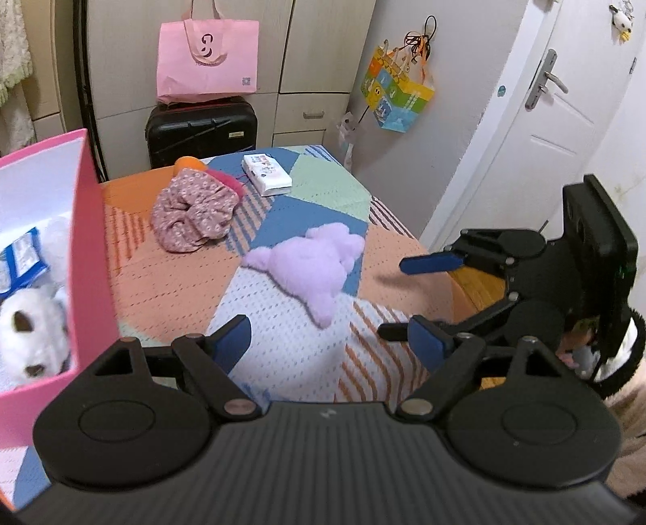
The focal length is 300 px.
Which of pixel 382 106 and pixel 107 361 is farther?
pixel 382 106

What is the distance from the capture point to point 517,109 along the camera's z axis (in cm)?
68.4

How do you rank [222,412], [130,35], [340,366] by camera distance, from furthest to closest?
[130,35], [340,366], [222,412]

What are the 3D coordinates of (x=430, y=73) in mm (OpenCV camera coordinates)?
(330, -554, 793)

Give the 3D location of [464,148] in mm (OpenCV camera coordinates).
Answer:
(395, -288, 766)

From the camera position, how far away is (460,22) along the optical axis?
629 millimetres

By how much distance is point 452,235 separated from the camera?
1.064 metres

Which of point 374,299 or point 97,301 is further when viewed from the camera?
point 374,299

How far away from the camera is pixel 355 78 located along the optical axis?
1138 millimetres

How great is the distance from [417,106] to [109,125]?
1.020m

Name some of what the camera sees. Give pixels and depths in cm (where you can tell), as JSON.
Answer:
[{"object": "white plush", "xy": [28, 339]}, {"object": "purple plush toy", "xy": [313, 267], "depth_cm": 27.6}, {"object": "blue-and-white packet", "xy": [22, 261]}, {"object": "pink box", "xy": [91, 259], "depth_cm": 18.7}, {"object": "pink floral scrunchie", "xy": [192, 216], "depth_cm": 26.5}, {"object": "patchwork tablecloth", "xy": [283, 351], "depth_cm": 24.4}]

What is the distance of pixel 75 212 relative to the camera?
16.3cm

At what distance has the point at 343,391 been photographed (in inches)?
8.99

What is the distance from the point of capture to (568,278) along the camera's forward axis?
0.529 feet

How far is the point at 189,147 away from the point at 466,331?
0.869 metres

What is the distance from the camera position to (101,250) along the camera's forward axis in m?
0.237

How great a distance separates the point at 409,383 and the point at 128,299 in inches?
10.69

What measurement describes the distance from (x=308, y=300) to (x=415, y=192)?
834 millimetres
